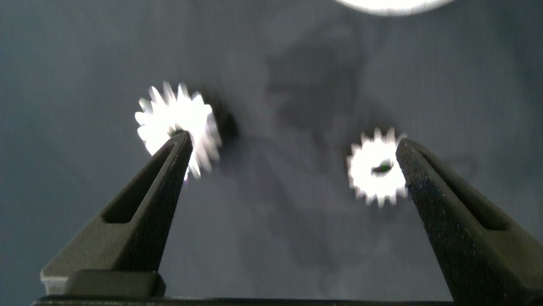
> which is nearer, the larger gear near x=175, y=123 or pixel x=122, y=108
the larger gear near x=175, y=123
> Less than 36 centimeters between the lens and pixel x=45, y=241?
yes
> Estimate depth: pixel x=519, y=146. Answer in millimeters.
177 millimeters
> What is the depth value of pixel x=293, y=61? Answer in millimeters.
173 millimeters
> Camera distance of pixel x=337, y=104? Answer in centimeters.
17.9 centimeters
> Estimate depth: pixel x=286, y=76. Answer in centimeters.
17.6 centimeters
